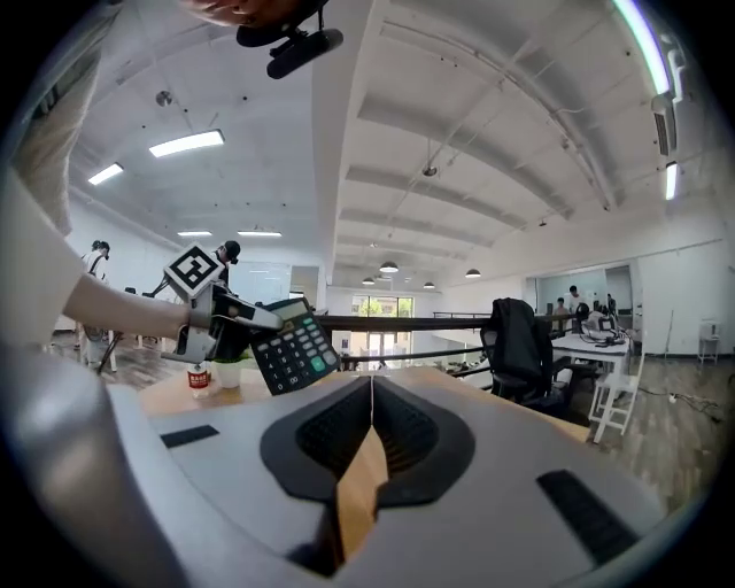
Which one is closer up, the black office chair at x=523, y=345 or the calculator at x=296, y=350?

the calculator

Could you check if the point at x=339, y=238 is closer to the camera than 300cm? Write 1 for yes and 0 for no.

0

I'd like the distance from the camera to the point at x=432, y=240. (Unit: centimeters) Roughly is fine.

about 586cm

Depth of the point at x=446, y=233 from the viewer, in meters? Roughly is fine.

about 5.22m

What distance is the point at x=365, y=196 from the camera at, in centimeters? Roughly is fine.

about 392cm

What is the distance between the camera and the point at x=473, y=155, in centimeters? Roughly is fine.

about 214cm

